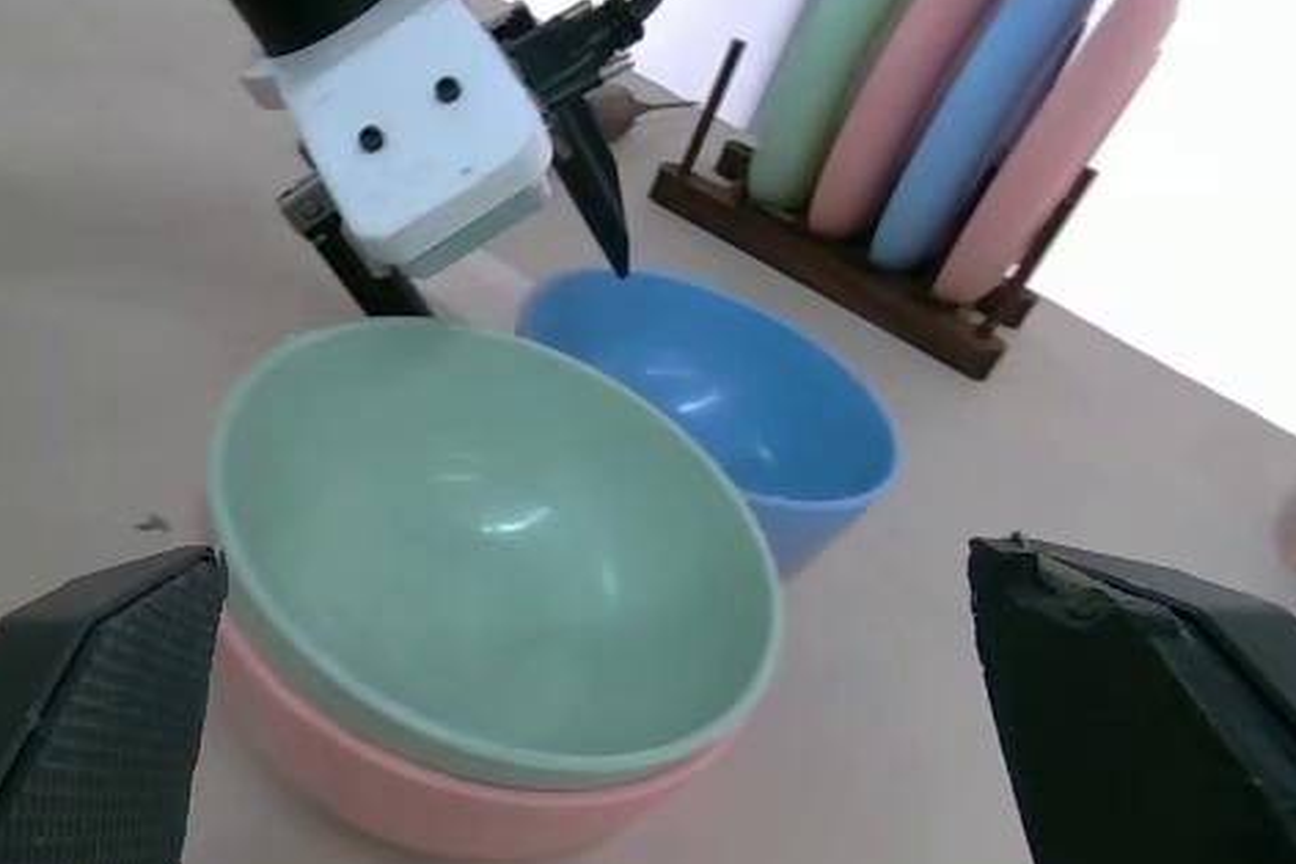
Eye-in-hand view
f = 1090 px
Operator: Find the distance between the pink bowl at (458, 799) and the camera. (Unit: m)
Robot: Approx. 0.21 meters
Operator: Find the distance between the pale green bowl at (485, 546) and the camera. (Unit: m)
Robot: Approx. 0.30 meters
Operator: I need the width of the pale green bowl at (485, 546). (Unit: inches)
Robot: Approx. 5 inches
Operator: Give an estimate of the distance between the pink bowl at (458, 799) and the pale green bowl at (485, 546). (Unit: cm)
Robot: Approx. 11 centimeters
